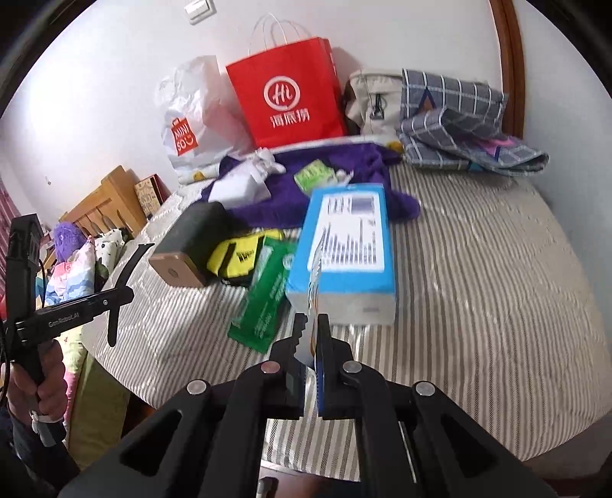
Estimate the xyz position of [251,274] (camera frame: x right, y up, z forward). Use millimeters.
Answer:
(-70, -16, 272)

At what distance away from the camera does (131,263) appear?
0.215 m

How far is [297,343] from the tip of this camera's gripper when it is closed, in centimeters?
3.9

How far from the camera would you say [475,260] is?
0.756ft

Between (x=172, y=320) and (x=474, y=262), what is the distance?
0.394 m

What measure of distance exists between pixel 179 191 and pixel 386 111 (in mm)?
582

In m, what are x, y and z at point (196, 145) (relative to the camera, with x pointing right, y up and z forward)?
(-0.295, 0.295, 0.502)

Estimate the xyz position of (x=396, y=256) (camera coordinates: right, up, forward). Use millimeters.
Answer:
(100, 4, 264)

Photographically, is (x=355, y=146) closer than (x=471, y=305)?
No

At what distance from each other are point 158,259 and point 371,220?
0.893ft

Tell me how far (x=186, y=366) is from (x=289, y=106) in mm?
534

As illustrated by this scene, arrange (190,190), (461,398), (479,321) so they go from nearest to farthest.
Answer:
(461,398) → (479,321) → (190,190)

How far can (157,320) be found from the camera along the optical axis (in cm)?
28.1

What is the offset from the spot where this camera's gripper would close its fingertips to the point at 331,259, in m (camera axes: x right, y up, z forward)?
(0.016, 0.038, 0.070)

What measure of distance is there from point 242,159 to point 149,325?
0.407 meters

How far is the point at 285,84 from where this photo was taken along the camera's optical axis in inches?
16.25

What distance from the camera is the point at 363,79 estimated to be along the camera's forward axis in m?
0.391

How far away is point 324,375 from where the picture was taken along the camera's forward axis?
74 mm

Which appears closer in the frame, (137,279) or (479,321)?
(479,321)

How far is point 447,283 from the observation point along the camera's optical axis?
22.3 centimetres

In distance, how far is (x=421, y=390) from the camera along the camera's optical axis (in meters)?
0.060

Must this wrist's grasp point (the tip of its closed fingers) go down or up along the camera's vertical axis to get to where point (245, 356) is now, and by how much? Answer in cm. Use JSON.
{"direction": "down", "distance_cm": 6.2}

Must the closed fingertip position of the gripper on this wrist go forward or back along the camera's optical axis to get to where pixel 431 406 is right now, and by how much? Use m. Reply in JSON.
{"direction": "back", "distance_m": 0.076}

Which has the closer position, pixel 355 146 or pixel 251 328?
pixel 251 328

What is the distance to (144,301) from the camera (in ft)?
1.031

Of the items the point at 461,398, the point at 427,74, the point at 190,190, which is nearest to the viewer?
the point at 461,398

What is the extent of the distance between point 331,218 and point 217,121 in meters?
0.466
